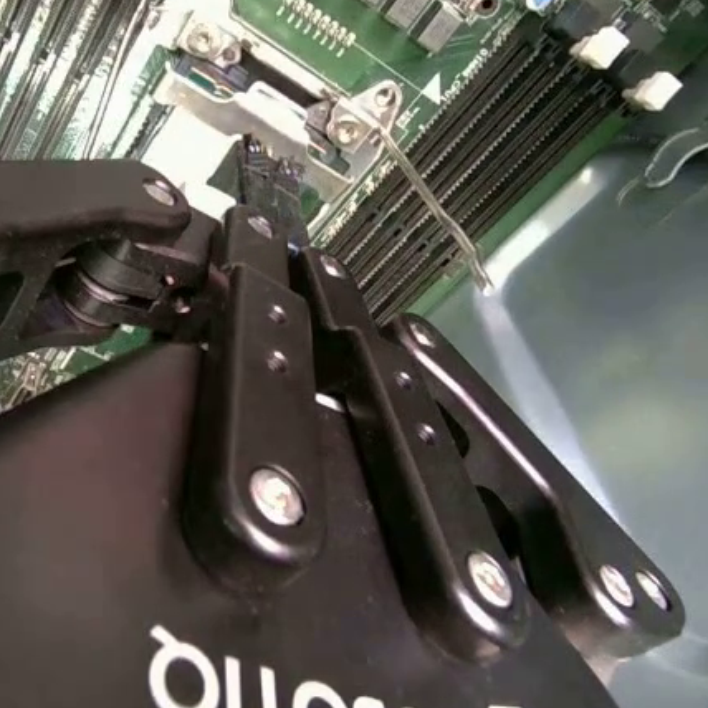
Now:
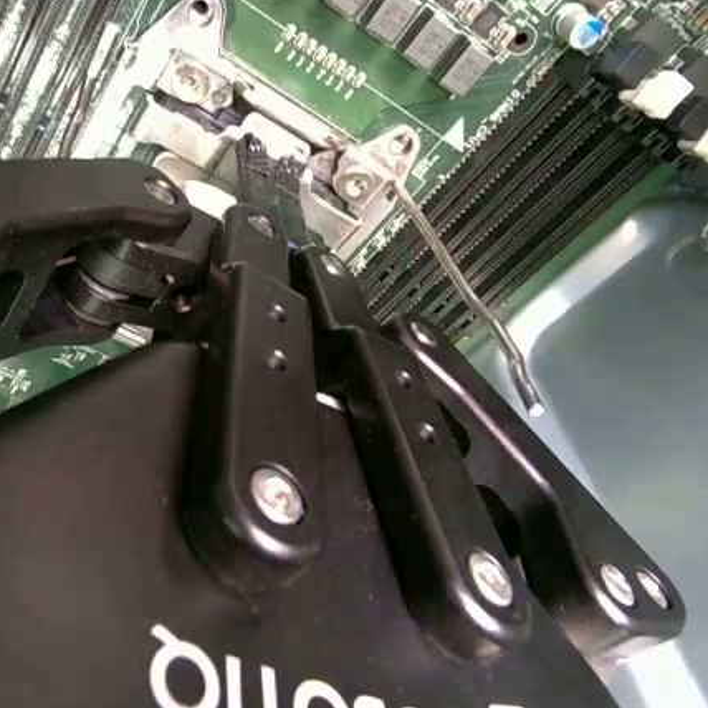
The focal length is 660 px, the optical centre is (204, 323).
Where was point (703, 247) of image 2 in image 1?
[646, 184]
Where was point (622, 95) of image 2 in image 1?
[572, 49]
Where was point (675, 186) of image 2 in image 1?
[624, 135]
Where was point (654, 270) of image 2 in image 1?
[607, 208]
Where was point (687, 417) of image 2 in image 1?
[629, 325]
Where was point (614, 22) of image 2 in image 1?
out of view
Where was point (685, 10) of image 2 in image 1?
out of view
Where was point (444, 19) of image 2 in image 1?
out of view
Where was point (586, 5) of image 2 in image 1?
out of view
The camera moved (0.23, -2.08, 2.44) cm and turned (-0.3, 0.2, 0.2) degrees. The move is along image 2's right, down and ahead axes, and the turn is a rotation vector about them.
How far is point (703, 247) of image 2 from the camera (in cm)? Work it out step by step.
In image 1: (646, 184)
Lens distortion: too large to triangulate
Depth by eye ≈ 15.2 cm
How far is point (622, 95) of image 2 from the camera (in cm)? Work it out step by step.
In image 1: (572, 49)
Lens distortion: too large to triangulate
Depth by eye ≈ 13.6 cm
